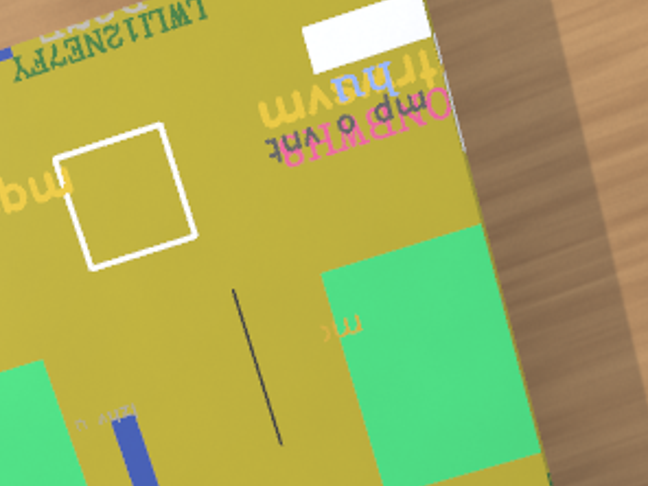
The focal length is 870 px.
[INFO] the book located at (171, 427) observed depth: 188 mm
[INFO] depth reading for the spot at (259, 178): 186 mm
[INFO] straight-line distance the spot at (40, 351) to the book located at (171, 427): 33 mm
[INFO] camera depth of the spot at (296, 174): 187 mm
[INFO] the spot at (371, 373) / the spot at (301, 294) distance: 23 mm
